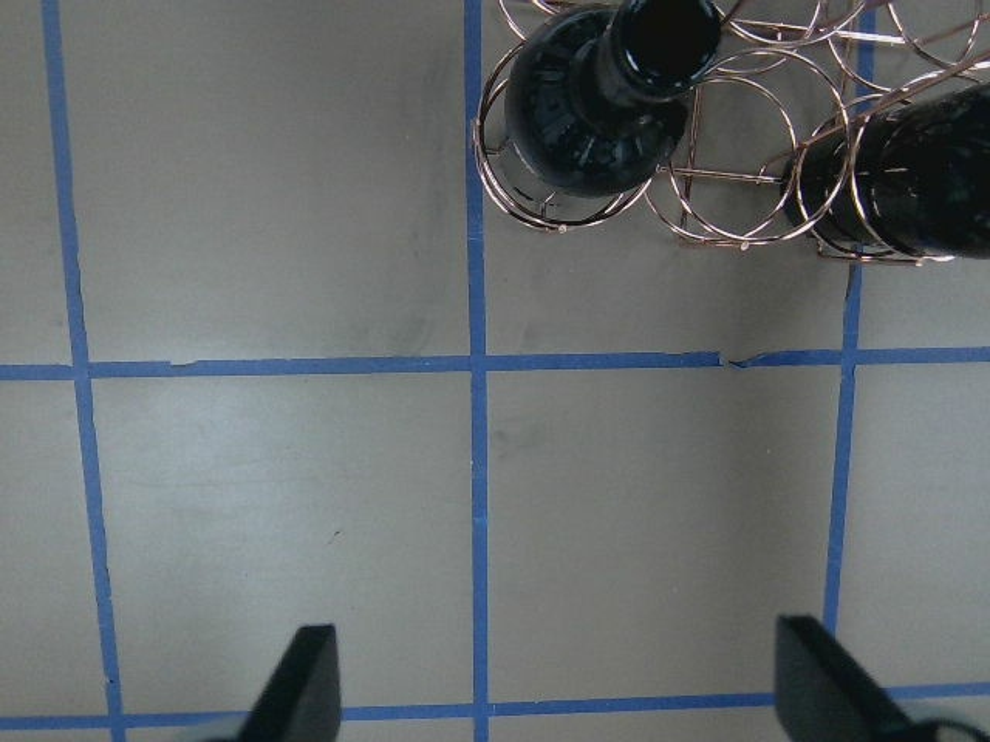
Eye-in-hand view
Question: How far to the left or right of where the gripper is pointing is the basket located at [729, 155]? Round it.
Answer: right 5 in

Question: Would the basket located at [729, 155] remain out ahead of the end effector after it moves 7 in forward? Answer yes or no.
Answer: yes

Question: State the up/down offset of the basket located at [729, 155] from the gripper's pointing line in the gripper's own frame. Round it.
Answer: up 6 in

